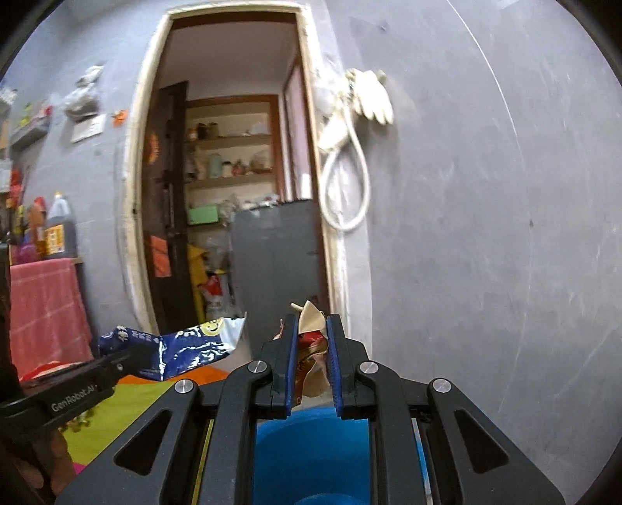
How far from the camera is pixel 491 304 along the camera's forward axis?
1.234 feet

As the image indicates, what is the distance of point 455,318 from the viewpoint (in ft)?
1.576

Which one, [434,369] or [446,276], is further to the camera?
[434,369]

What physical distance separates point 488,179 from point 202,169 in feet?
6.694

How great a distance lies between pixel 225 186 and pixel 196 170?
0.308 meters

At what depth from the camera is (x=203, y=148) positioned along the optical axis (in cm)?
184.0

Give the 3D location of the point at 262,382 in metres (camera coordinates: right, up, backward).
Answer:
(-0.016, -0.042, -0.073)

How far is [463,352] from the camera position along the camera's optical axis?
45.2cm

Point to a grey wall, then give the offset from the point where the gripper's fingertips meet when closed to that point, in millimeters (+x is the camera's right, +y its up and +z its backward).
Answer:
(486, 233), offset (354, 88, -249)

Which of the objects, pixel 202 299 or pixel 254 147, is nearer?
pixel 202 299

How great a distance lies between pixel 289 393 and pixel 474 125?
53.9 cm

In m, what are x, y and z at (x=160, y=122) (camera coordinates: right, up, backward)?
(-1.083, 1.005, -1.288)

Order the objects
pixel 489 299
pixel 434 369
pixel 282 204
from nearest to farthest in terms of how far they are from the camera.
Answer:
pixel 489 299 → pixel 434 369 → pixel 282 204

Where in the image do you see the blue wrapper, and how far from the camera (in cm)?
(183, 346), 16.7 cm

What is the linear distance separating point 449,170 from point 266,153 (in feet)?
6.216

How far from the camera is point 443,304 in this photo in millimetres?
521

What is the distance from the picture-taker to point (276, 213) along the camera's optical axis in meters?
1.151

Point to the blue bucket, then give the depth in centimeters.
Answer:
(311, 455), 34.1 centimeters

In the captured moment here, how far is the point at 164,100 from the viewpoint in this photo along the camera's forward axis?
50.04 inches

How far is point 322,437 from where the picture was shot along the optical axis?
0.345 m

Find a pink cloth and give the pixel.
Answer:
(43, 311)
